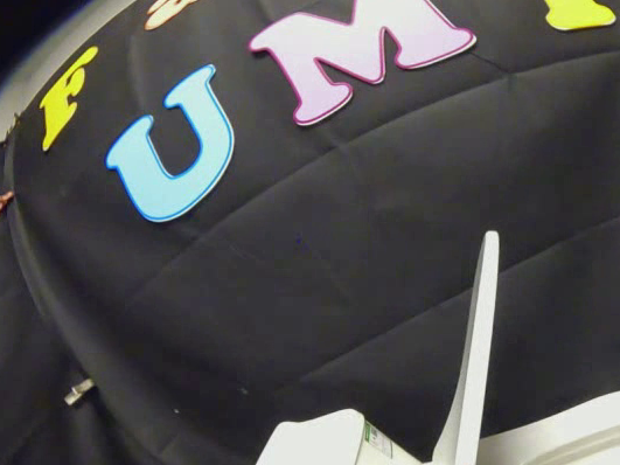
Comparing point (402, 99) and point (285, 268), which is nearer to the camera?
point (402, 99)

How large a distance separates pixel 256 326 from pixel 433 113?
0.591 metres

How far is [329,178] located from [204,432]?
81.6 centimetres

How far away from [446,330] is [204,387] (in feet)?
2.031

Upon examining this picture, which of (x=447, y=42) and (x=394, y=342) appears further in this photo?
(x=394, y=342)

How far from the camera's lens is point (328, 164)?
722 mm

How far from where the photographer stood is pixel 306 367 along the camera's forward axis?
79.1 centimetres

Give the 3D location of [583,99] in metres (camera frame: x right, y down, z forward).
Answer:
(0.459, -0.327, 0.559)

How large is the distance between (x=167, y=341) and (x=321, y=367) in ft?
1.328

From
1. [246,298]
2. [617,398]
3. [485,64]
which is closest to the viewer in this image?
[617,398]

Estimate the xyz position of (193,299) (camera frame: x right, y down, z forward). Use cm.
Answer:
(-27.4, 14.8, 83.8)

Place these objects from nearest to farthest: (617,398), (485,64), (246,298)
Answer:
(617,398) → (485,64) → (246,298)

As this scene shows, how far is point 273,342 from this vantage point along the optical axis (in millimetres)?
801

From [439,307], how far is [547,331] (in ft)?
0.766

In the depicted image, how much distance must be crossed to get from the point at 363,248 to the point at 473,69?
43.8cm

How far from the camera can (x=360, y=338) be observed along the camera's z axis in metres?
0.746

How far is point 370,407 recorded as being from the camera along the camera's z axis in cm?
76.6

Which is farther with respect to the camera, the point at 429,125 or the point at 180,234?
the point at 180,234

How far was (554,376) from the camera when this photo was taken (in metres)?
0.637

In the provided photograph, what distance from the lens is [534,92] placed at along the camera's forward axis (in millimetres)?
589

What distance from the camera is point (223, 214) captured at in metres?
0.792

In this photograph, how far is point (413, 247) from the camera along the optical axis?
0.692 m

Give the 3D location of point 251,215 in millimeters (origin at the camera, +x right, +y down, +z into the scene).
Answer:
(-120, -42, 776)
